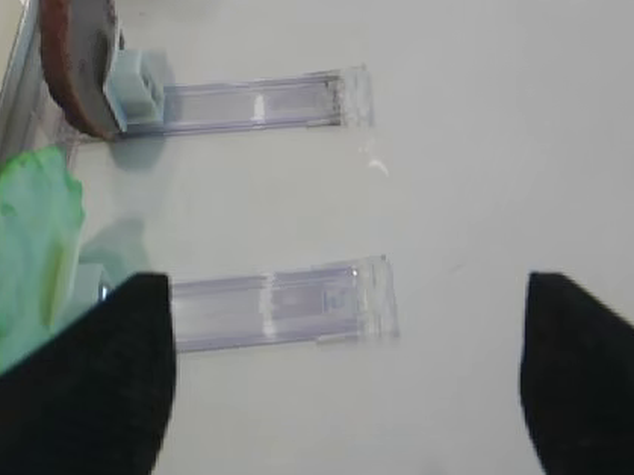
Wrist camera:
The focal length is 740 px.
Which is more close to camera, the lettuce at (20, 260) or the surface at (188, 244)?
lettuce at (20, 260)
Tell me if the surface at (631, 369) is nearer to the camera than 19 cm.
Yes
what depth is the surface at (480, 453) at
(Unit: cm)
31.4
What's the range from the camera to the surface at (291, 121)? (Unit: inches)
16.2
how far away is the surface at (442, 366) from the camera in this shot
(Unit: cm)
33.4
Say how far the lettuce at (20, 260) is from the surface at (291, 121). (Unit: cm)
17.8
